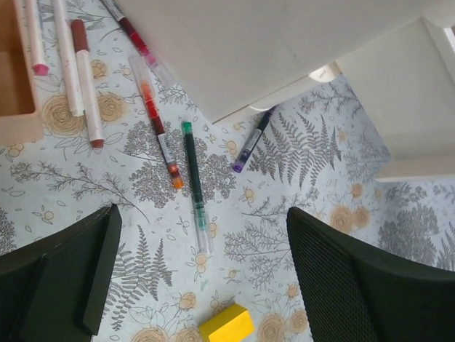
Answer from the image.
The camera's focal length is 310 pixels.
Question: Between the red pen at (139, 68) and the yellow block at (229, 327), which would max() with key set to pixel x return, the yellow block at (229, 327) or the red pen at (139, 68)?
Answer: The yellow block.

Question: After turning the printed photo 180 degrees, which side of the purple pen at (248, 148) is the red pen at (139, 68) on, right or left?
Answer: Right.

